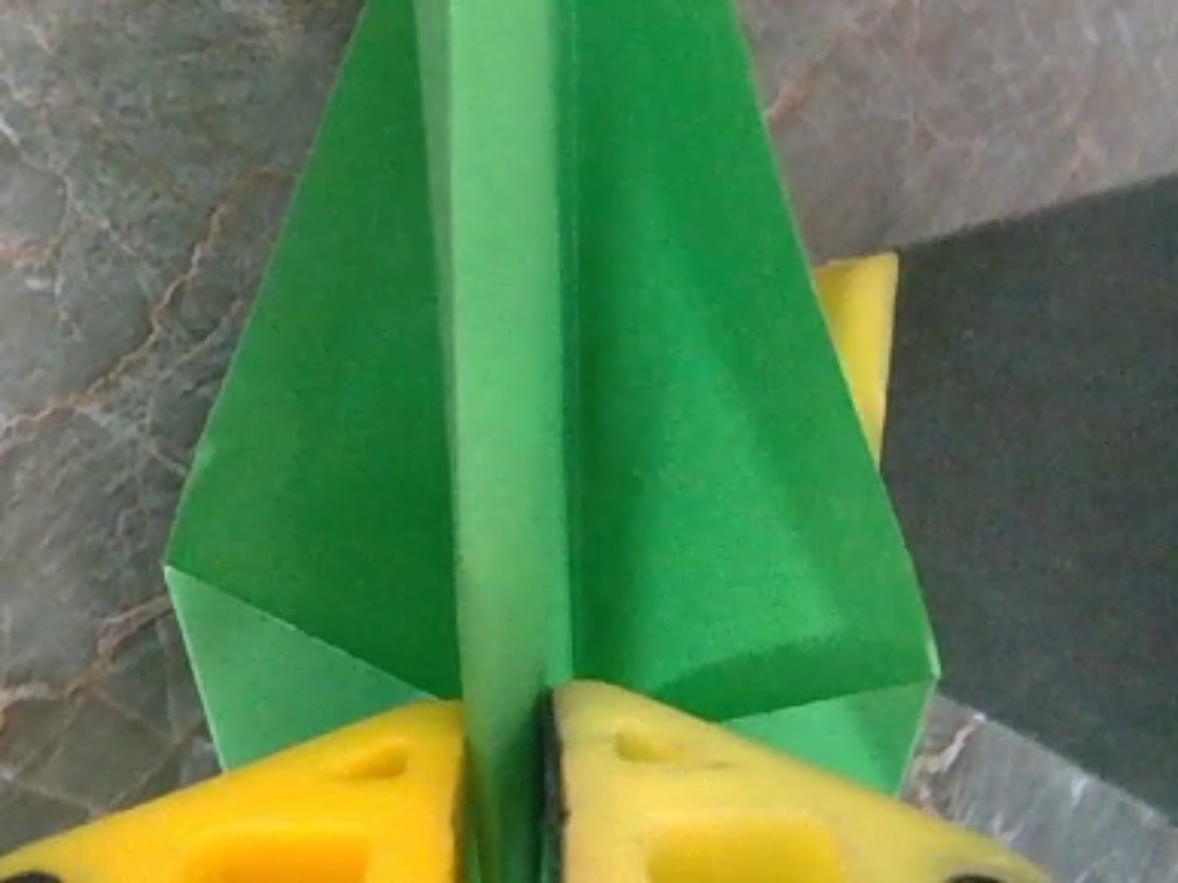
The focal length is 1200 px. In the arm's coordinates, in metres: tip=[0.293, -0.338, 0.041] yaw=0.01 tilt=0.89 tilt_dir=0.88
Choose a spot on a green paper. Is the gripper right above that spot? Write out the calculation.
Green paper: at (534, 439)
Going straight down, the gripper lands at: (511, 750)
Offset right in the image ≈ -0.002 m
Offset up in the image ≈ 0.023 m
Image right, in the arm's axes = (cos(yaw), sin(yaw)) = (cos(0.01), sin(0.01)) = (1.000, 0.010)
Image up, in the arm's axes = (-sin(yaw), cos(yaw)) = (-0.010, 1.000)
Move = offset right × image right + offset up × image up = -0.002 × (1.000, 0.010) + 0.023 × (-0.010, 1.000) = (-0.002, 0.023) m
Target = tip + move = (0.293, -0.338) + (-0.002, 0.023) = (0.291, -0.315) m
Distance to move = √((-0.002)² + 0.023²) = 0.023 m
Lined up (within 0.02 m)? 0.023 ≥ 0.02, so no
